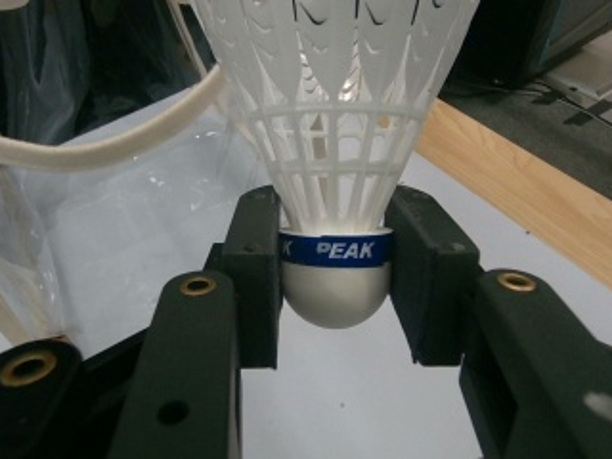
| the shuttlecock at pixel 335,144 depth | 8.6 centimeters |
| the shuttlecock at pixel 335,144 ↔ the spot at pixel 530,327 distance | 4.9 centimeters |
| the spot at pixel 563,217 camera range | 37.2 centimeters |
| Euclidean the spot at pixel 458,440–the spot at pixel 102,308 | 28.0 centimeters |
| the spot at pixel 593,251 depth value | 34.7 centimeters |
